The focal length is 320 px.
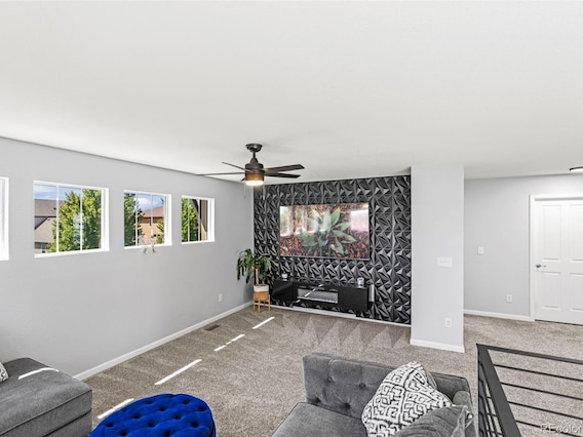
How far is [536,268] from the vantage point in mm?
5447

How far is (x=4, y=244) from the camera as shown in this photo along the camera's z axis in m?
2.75

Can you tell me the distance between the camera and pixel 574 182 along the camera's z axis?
17.2ft

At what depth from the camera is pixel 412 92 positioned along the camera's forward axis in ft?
6.17

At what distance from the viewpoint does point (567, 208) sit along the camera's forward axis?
17.5 ft

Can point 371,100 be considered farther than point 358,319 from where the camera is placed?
No

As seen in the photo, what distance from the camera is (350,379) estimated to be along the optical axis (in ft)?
6.94

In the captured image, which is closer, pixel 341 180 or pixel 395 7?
pixel 395 7

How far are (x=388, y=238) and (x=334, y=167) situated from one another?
175 centimetres

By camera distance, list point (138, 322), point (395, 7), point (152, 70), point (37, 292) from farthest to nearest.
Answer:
point (138, 322)
point (37, 292)
point (152, 70)
point (395, 7)

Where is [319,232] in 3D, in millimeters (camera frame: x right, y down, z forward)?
(516, 259, 5974)

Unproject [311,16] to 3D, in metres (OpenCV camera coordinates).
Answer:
(0.07, -0.74, 1.17)

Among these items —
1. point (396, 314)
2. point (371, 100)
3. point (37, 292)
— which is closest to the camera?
point (371, 100)

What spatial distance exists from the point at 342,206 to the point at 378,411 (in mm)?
4247

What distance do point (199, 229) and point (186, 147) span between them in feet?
7.50

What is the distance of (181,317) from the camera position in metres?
4.61

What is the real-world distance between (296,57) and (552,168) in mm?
4952

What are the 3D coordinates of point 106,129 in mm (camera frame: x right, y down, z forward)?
(-1503, -719, 2513)

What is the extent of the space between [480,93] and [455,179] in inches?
103

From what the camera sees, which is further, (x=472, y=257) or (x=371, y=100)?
(x=472, y=257)

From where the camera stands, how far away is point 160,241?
14.6ft

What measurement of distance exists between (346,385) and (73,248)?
122 inches

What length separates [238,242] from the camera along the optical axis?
605 cm
